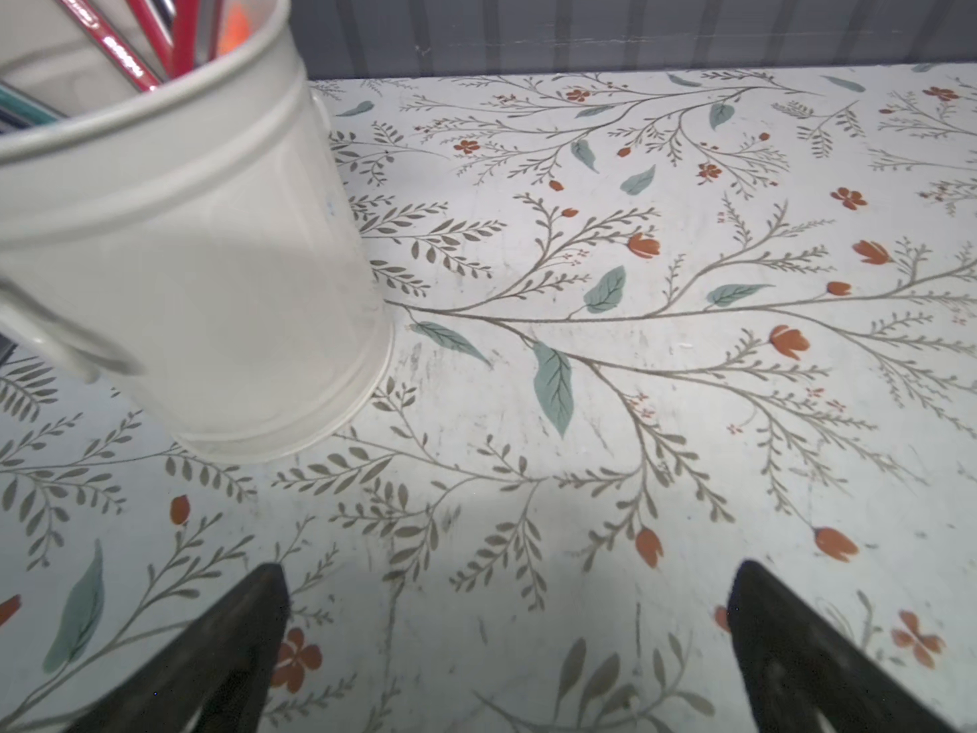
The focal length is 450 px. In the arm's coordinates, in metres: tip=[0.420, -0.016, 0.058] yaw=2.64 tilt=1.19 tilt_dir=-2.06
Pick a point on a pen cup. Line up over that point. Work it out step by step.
Pen cup: at (151, 223)
Spot straight below the gripper: (513, 629)
Error right in the picture ≈ -0.071 m
Error up in the picture ≈ 0.053 m
Picture right, in the arm's axes = (cos(yaw), sin(yaw)) = (cos(2.64), sin(2.64)) = (-0.877, 0.481)
Picture up, in the arm's axes = (-sin(yaw), cos(yaw)) = (-0.481, -0.877)
Move = error right × picture right + error up × picture up = -0.071 × (-0.877, 0.481) + 0.053 × (-0.481, -0.877) = (0.037, -0.081) m
New position = tip + move = (0.420, -0.016) + (0.037, -0.081) = (0.457, -0.097) m
Length of the move = √(0.037² + (-0.081)²) = 0.089 m
Lined up already (within 0.02 m)? 0.089 ≥ 0.02, so no
